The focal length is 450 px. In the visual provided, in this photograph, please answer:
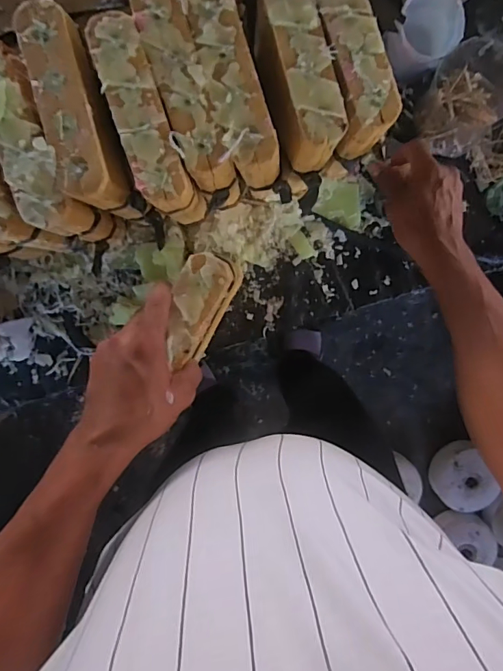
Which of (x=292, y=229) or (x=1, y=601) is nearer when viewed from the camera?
(x=1, y=601)

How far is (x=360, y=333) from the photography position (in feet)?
4.694

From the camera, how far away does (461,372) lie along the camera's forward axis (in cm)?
44.3

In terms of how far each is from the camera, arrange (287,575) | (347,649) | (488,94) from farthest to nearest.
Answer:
(488,94) > (287,575) > (347,649)

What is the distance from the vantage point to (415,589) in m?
0.215

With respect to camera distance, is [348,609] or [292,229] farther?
[292,229]

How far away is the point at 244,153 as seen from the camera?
41.7cm

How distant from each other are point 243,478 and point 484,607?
0.583 feet

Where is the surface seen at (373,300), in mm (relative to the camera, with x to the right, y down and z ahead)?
(177, -51, 637)

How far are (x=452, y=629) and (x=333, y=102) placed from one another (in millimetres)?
406

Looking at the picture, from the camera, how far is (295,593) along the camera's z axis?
0.227 meters

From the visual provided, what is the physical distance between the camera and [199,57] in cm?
40.7

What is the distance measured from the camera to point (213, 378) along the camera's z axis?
1.456m

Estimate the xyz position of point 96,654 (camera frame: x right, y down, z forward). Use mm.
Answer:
(-75, 155, 224)

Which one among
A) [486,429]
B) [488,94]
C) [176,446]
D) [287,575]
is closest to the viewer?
[287,575]

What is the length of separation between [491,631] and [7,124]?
502 mm

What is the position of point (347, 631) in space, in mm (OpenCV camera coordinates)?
(44, 133, 199)

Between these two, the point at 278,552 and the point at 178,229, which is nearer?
the point at 278,552

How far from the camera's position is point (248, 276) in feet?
2.095

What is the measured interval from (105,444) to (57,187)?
0.233 meters

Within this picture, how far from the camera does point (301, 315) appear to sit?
0.641m

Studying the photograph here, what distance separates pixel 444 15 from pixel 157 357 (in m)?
0.553
